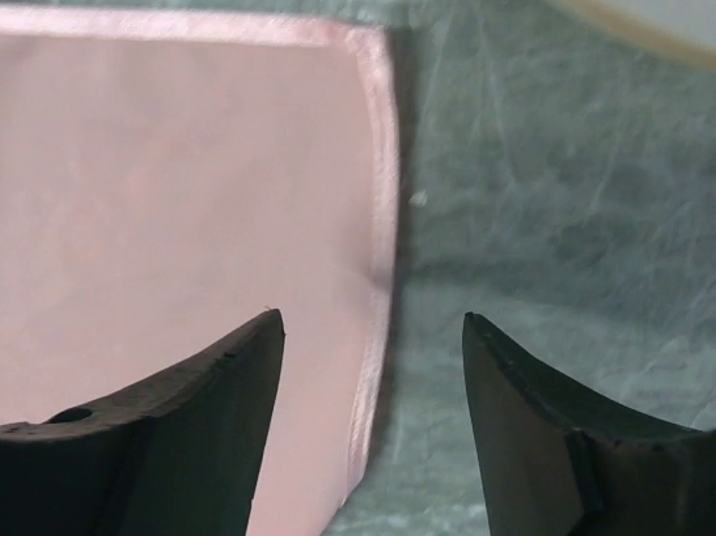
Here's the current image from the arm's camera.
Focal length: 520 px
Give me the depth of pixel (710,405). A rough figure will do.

16 centimetres.

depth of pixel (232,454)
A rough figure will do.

11 centimetres.

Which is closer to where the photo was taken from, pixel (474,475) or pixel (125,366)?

Pixel (474,475).

